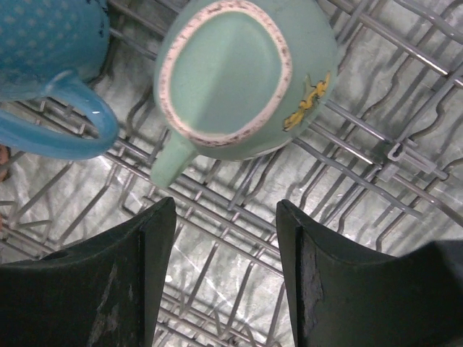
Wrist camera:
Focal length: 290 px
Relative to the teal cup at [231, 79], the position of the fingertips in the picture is lower.
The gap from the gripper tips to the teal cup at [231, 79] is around 7.2 centimeters.
